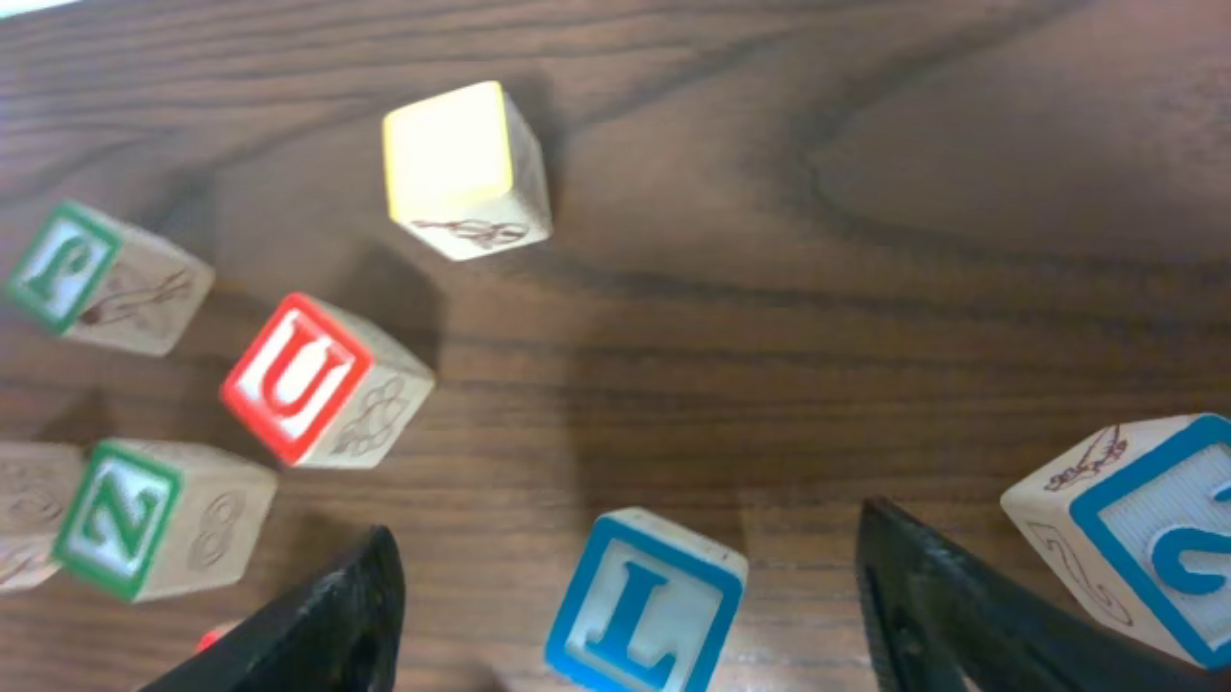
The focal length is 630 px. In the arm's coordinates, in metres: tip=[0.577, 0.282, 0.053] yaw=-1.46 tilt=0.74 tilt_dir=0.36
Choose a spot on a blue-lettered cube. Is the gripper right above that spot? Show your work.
Blue-lettered cube: at (656, 589)
Going straight down, the gripper lands at: (636, 563)
Gap right in the image ≈ 0.005 m
Gap up in the image ≈ -0.005 m
Image right, in the arm's axes = (cos(yaw), sin(yaw)) = (cos(-1.46), sin(-1.46)) = (0.111, -0.994)
Image up, in the arm's axes = (-sin(yaw), cos(yaw)) = (0.994, 0.111)
Move = gap right × image right + gap up × image up = 0.005 × (0.111, -0.994) + (-0.005) × (0.994, 0.111) = (-0.004, -0.006) m
Target = tip + move = (0.577, 0.282) + (-0.004, -0.006) = (0.573, 0.276) m
Distance to move = √((-0.004)² + (-0.006)²) = 0.007 m
Lined up (within 0.02 m)? 0.007 < 0.02, so yes
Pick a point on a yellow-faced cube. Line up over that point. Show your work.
Yellow-faced cube: at (464, 154)
Going straight down, the gripper lands at: (636, 563)
Gap right in the image ≈ -0.038 m
Gap up in the image ≈ 0.089 m
Image right, in the arm's axes = (cos(yaw), sin(yaw)) = (cos(-1.46), sin(-1.46)) = (0.111, -0.994)
Image up, in the arm's axes = (-sin(yaw), cos(yaw)) = (0.994, 0.111)
Move = gap right × image right + gap up × image up = -0.038 × (0.111, -0.994) + 0.089 × (0.994, 0.111) = (0.084, 0.048) m
Target = tip + move = (0.577, 0.282) + (0.084, 0.048) = (0.661, 0.330) m
Distance to move = √(0.084² + 0.048²) = 0.097 m
Lined up before moving (within 0.02 m)? 0.097 ≥ 0.02, so no
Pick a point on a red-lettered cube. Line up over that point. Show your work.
Red-lettered cube: at (327, 387)
Going straight down, the gripper lands at: (636, 563)
Gap right in the image ≈ -0.069 m
Gap up in the image ≈ 0.036 m
Image right, in the arm's axes = (cos(yaw), sin(yaw)) = (cos(-1.46), sin(-1.46)) = (0.111, -0.994)
Image up, in the arm's axes = (-sin(yaw), cos(yaw)) = (0.994, 0.111)
Move = gap right × image right + gap up × image up = -0.069 × (0.111, -0.994) + 0.036 × (0.994, 0.111) = (0.028, 0.073) m
Target = tip + move = (0.577, 0.282) + (0.028, 0.073) = (0.605, 0.355) m
Distance to move = √(0.028² + 0.073²) = 0.078 m
Lined up before moving (within 0.02 m)? 0.078 ≥ 0.02, so no
